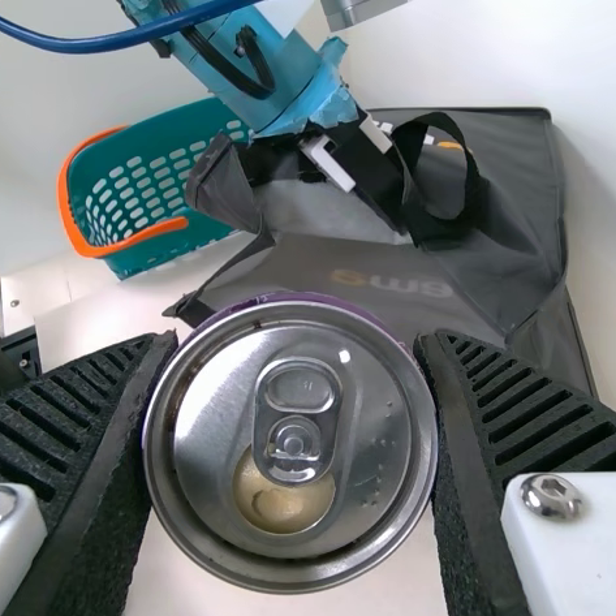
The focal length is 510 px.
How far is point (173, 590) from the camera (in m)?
0.397
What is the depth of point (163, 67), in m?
0.728
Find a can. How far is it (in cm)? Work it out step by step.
Position in the image: (289, 429)
Endpoints: (277, 293), (302, 591)
Size in the image = sqrt((302 - 277)^2 + (591 - 293)^2) = 299 px
Real size: about 5.4 cm
Depth = focal length * real size / size in the image = 510 * 5.4 / 299 = 9.2 cm
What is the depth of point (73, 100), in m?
0.710
